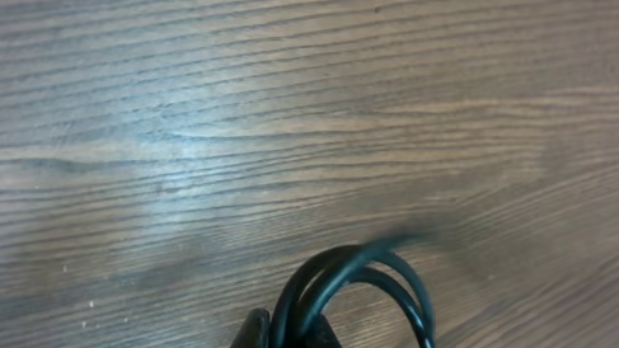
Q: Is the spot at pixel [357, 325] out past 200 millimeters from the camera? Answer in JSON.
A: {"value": true}
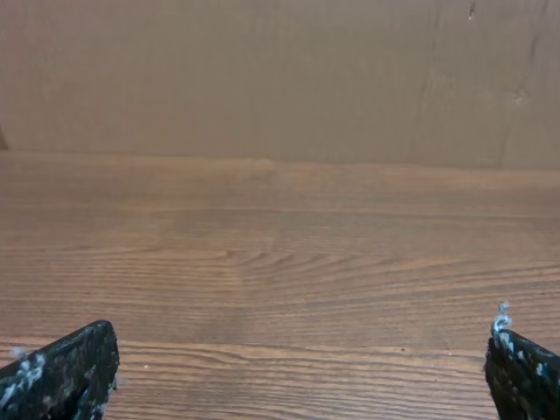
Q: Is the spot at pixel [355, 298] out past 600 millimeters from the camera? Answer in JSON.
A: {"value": false}
